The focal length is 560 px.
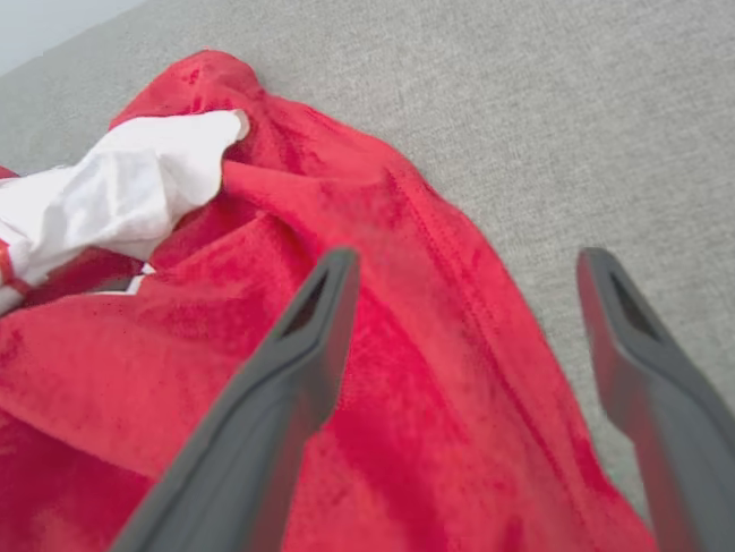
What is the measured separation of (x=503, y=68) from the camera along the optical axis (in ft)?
0.710

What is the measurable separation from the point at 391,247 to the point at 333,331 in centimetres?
10.3

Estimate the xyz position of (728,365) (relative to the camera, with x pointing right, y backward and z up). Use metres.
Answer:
(0.101, -0.143, -0.026)

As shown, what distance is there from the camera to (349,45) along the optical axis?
26.8 cm

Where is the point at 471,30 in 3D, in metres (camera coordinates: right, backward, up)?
(0.045, -0.234, 0.110)

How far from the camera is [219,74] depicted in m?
0.263

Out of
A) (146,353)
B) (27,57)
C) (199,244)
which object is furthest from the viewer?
(27,57)

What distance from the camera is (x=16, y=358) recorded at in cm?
20.8

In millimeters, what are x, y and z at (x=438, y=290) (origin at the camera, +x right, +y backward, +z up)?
(23, -182, -5)

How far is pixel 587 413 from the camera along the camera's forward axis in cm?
15.6

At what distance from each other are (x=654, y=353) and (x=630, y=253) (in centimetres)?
9.9

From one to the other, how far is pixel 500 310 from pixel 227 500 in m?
0.122

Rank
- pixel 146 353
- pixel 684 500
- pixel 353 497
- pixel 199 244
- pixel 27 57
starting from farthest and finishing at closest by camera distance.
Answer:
pixel 27 57, pixel 199 244, pixel 146 353, pixel 353 497, pixel 684 500

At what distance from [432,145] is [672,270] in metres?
0.102

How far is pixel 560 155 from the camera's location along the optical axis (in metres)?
0.188

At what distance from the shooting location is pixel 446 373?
0.549ft

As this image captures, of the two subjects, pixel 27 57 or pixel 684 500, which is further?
pixel 27 57

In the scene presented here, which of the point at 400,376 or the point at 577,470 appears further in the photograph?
the point at 400,376

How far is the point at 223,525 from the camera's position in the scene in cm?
6.7

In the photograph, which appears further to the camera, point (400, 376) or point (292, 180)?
point (292, 180)

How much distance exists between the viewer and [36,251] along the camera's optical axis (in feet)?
0.696

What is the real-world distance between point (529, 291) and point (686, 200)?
0.194 ft

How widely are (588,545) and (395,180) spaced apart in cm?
13.4
